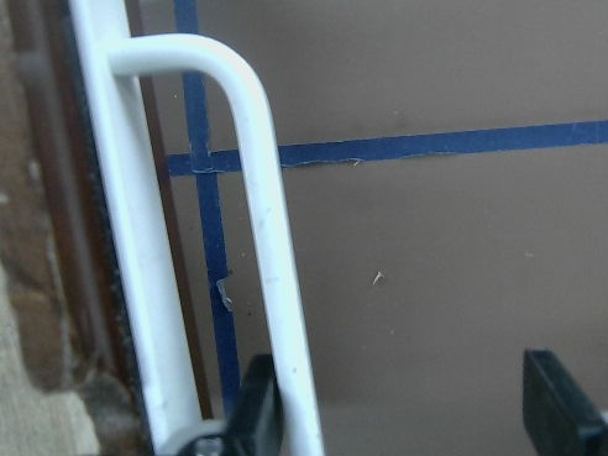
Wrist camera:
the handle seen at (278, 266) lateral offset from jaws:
3.0 centimeters left.
